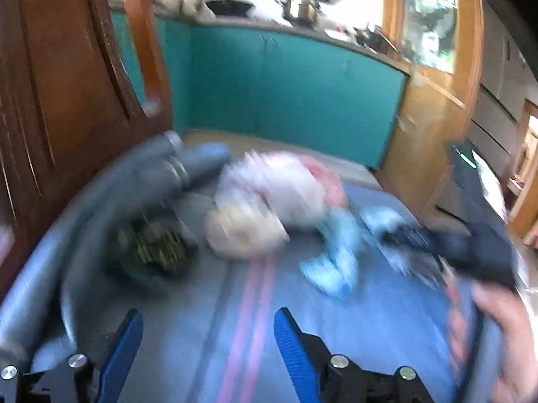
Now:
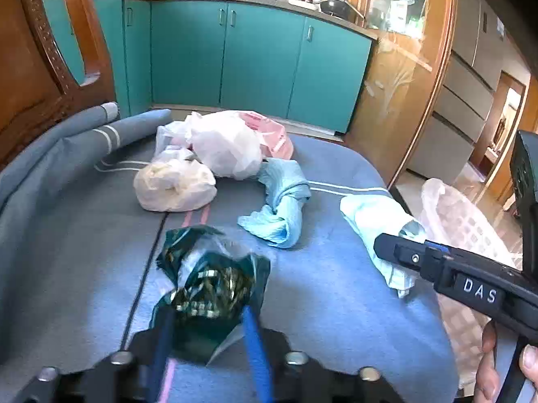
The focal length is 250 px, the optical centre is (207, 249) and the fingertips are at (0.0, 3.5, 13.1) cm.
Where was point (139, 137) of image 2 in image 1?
[201, 172]
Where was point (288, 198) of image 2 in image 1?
[344, 248]
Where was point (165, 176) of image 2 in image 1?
[237, 221]
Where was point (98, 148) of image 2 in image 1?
[165, 183]
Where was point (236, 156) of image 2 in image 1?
[302, 206]
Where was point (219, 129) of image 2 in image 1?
[289, 178]
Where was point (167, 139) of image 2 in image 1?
[234, 180]
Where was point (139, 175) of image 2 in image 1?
[213, 219]
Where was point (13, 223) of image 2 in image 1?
[88, 256]
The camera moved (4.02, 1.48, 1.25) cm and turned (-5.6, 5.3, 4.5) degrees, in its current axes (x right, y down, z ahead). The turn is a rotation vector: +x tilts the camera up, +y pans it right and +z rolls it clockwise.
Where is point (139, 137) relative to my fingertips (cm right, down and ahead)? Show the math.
In image 1: (201, 172)
Lens distortion: too large to triangulate
Depth ≈ 27.9 cm
Right of the camera ≈ -8.4 cm
Down from the camera ≈ -13.9 cm
From the fingertips = (right, down, depth) - fingertips = (-8.4, -13.9, 27.9) - (0.0, 3.5, 13.1) = (-8.4, -17.4, 14.8) cm
Is that point where the fingertips would close? no
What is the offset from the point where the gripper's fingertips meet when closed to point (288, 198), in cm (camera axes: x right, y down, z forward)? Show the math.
In image 1: (344, 248)
Lens distortion: too large to triangulate
Depth ≈ 20.7 cm
Right of the camera ≈ 7.1 cm
Down from the camera ≈ -4.5 cm
From the fingertips = (right, down, depth) - fingertips = (7.1, -4.5, 20.7) - (0.0, 3.5, 13.1) = (7.1, -8.0, 7.6) cm
Is that point where the fingertips would close? no
